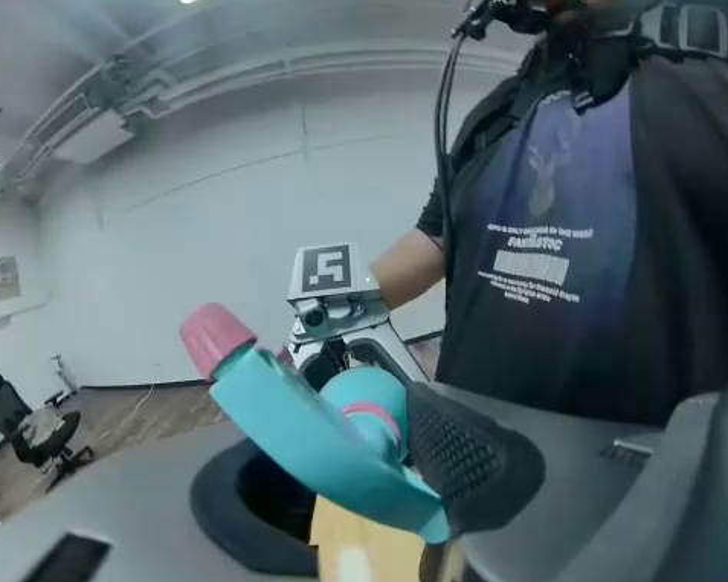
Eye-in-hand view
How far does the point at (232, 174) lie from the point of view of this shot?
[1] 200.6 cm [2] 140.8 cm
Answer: 1
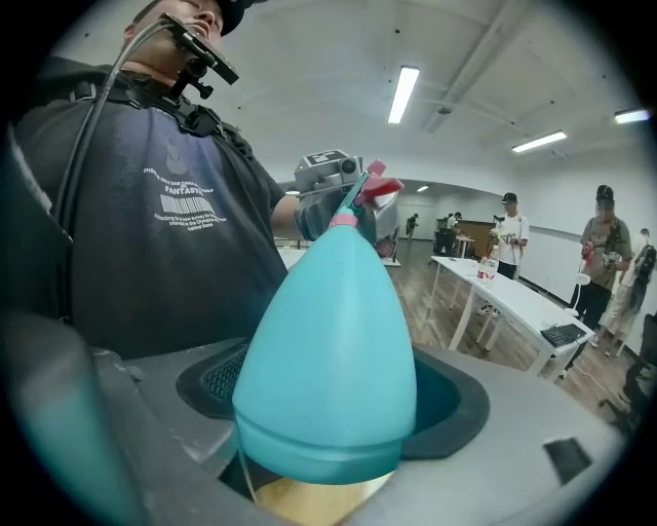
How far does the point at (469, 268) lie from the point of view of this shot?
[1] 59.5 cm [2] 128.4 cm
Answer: 2
